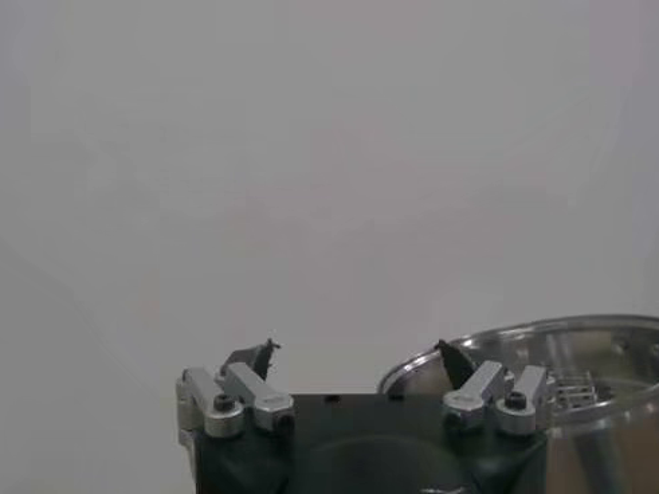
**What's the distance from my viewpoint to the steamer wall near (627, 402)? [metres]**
0.284 metres

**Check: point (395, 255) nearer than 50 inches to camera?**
yep

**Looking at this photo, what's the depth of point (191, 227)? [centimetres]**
66.4 centimetres

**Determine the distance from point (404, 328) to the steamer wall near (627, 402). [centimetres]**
44.6 centimetres

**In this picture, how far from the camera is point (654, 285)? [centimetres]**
80.8 centimetres

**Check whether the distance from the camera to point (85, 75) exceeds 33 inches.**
nope

